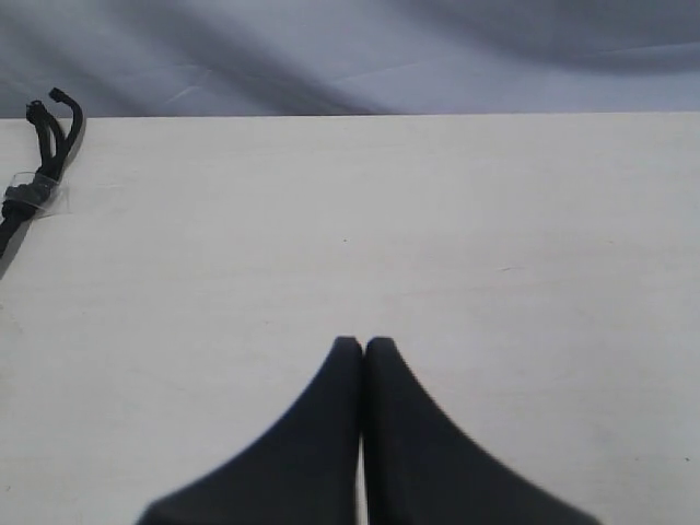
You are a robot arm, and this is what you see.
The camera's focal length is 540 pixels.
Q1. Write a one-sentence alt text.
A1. A robot gripper's dark fingers point over a mostly bare, pale tabletop with a grey sheet behind it.

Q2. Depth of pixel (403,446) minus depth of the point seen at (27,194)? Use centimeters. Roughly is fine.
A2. roughly -39 cm

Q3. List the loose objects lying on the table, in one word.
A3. Cable

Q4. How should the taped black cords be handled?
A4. Gently, without pulling the tape loose.

